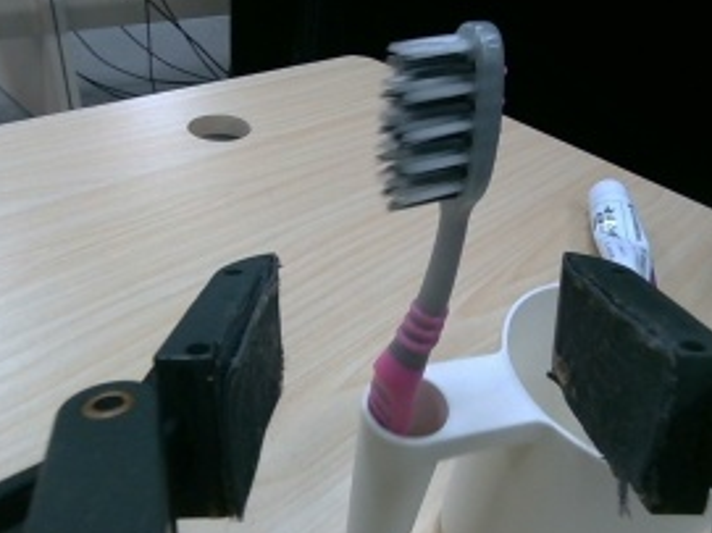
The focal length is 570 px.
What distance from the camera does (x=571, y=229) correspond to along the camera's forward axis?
1.334 ft

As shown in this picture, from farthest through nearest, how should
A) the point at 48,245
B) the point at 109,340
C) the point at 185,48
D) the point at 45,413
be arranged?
the point at 185,48
the point at 48,245
the point at 109,340
the point at 45,413

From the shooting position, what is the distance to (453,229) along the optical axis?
0.108m

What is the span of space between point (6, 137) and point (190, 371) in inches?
16.61

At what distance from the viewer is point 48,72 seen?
1.554 meters

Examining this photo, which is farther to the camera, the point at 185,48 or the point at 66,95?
the point at 185,48

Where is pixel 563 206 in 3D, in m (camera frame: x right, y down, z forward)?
(0.160, -0.047, 0.434)

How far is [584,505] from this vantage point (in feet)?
0.467

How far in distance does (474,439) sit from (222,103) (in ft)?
1.442

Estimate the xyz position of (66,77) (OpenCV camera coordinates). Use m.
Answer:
(-0.787, -0.516, 1.564)

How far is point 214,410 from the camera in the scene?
0.070 metres

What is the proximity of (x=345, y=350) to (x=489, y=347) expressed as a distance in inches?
3.03

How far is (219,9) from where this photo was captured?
1.712 m

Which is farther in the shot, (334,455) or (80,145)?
(80,145)

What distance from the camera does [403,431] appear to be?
130mm

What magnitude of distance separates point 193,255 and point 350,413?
0.449 ft

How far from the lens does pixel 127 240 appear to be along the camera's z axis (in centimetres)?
33.2
